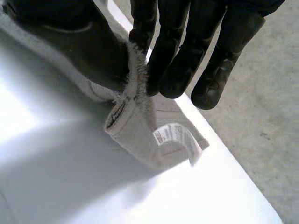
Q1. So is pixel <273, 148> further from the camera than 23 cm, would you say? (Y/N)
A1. Y

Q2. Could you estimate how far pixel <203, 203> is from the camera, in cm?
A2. 31.5 cm

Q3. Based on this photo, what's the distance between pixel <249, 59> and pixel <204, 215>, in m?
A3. 0.425 m

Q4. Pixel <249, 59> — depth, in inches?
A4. 20.1 in

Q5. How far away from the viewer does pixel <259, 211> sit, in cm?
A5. 44.9 cm

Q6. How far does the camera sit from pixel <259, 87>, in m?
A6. 0.509 m

